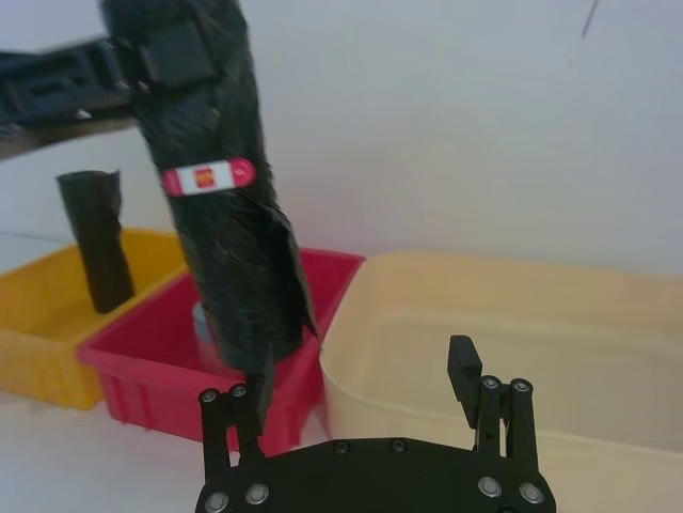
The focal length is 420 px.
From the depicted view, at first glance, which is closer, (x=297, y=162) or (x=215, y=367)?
(x=215, y=367)

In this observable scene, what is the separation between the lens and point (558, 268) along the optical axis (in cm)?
39.2

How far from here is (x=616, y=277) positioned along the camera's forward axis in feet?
1.239

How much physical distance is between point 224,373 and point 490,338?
0.835 feet

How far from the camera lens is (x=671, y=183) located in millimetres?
378

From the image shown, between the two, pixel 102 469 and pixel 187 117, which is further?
pixel 102 469

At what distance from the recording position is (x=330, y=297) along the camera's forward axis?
17.69 inches

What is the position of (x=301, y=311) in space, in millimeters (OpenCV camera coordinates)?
(-17, 25, 190)

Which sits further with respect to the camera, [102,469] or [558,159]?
[558,159]

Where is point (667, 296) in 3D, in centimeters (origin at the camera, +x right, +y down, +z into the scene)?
(29.1, 3.5, 36.9)

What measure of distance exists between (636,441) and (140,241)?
1.759 feet

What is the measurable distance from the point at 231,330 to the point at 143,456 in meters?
0.185

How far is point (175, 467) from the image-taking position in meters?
0.288

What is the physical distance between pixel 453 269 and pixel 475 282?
2.6cm

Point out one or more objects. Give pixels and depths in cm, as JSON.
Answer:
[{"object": "small red-and-white label", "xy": [208, 176], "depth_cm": 15.5}]

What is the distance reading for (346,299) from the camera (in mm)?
351

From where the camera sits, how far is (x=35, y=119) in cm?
13.7

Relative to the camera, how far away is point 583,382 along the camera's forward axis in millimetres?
358
